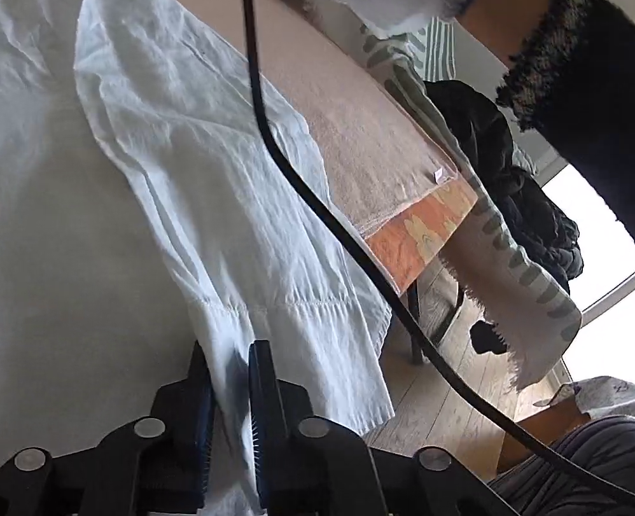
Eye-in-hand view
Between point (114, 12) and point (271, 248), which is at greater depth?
point (114, 12)
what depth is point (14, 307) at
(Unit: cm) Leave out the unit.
8.0
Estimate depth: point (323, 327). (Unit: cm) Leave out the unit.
15.5
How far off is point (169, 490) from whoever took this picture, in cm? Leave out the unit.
6.0
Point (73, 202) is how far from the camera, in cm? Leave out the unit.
10.9
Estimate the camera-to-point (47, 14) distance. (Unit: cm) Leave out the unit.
14.5
